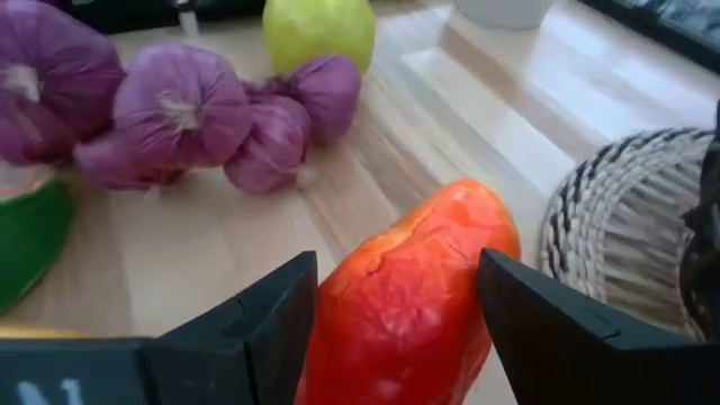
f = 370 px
For the orange-red pepper located at 407,295 versus the point at 664,237, closer to the camera is the orange-red pepper located at 407,295.
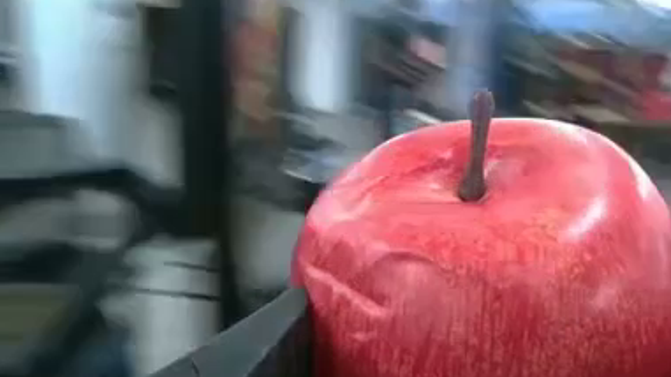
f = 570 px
For the point at 32,29 versus the point at 594,201, closer to the camera is the point at 594,201.
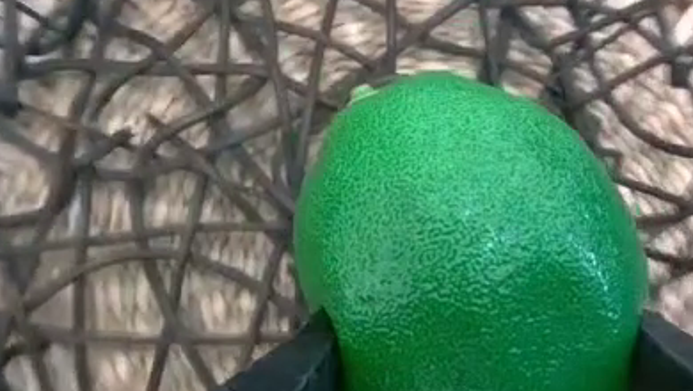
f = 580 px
For the point at 34,299 versus the round green fruit located at 461,279, closer to the camera is the round green fruit located at 461,279.
